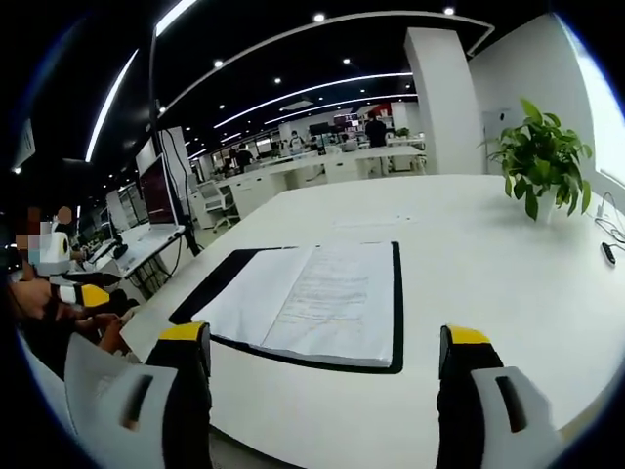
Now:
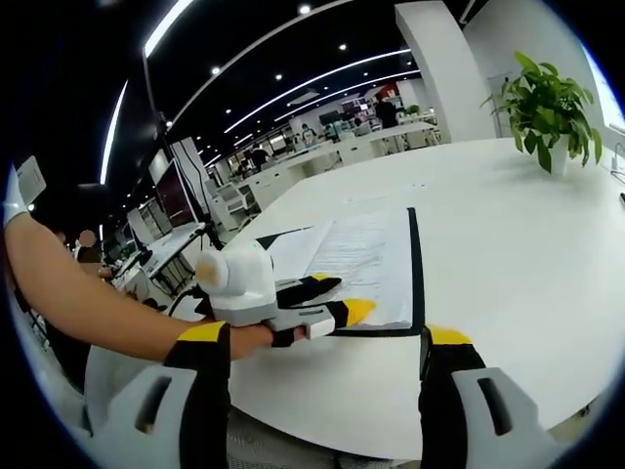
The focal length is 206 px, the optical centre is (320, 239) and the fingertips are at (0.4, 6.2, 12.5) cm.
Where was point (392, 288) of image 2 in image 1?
[374, 325]
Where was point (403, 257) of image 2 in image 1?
[385, 294]
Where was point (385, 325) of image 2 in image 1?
[365, 362]
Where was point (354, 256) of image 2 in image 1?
[337, 287]
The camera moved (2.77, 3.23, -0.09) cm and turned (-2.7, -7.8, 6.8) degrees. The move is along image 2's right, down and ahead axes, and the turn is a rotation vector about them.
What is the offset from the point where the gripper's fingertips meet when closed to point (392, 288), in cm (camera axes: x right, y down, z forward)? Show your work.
In image 1: (374, 325)
Lens distortion: small
Without the rotation = (374, 325) rotated by (2.7, 7.8, -6.8) degrees = (414, 309)
Shift in x = 414 - 392 = 22 px
Pixels from centre = 414 - 320 = 94 px
Depth = (focal length * move right - pixels from centre * move ahead) / shift = (206 * 2.77 - 94 * (-0.09)) / 22 = (570.62 - (-8.46)) / 22 = 579.08 / 22 = 26.3 cm
Right of the camera ≈ 9.8 cm
Down from the camera ≈ 6.6 cm
From the fingertips = (right, down, depth) - fingertips = (9.8, 6.6, 26.3) - (0.4, 6.2, 12.5) = (9.4, 0.4, 13.8) cm
Would the fingertips close on that exact spot? no
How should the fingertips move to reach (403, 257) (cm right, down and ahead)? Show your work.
In image 1: (385, 294)
Lens distortion: too large to triangulate
Depth ≈ 30.0 cm
Right of the camera ≈ 12.8 cm
Down from the camera ≈ 2.7 cm
From the fingertips = (right, down, depth) - fingertips = (12.8, 2.7, 30.0) - (0.4, 6.2, 12.5) = (12.4, -3.5, 17.5) cm
Would the fingertips close on that exact spot? no
